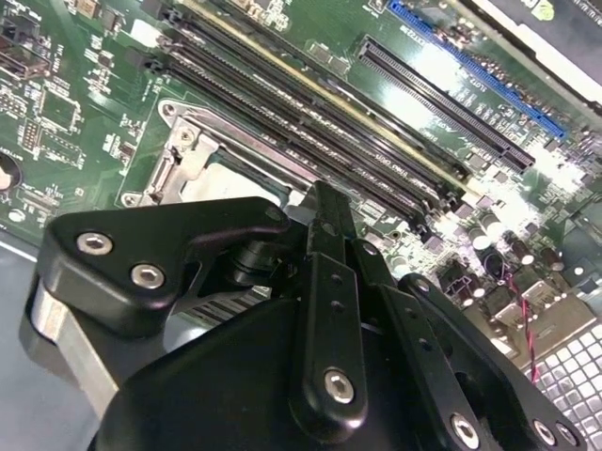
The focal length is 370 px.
Report the depth value at point [265, 391]. In cm, please. 6.6
Distance of point [145, 367] from the lens? In cm, please. 6.2
At what distance from the camera does point [288, 400] appear? In cm, please. 6.6
